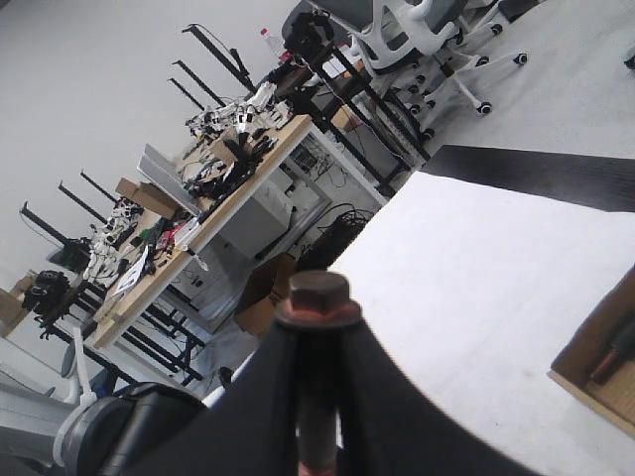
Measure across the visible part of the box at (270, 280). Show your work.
True span ~ 42.9 cm
Endpoints: (248, 332), (283, 252)
Apparent span = sqrt((283 - 248)**2 + (332 - 252)**2) = 87 px
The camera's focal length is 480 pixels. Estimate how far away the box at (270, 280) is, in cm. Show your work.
Distance = focal length * true span / apparent span = 480 * 42.9 / 87 = 236.7 cm
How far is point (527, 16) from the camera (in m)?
2.992
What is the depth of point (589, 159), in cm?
61.0
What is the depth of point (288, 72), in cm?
222.9
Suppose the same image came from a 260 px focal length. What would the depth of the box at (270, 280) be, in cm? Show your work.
Distance = focal length * true span / apparent span = 260 * 42.9 / 87 = 128.2 cm
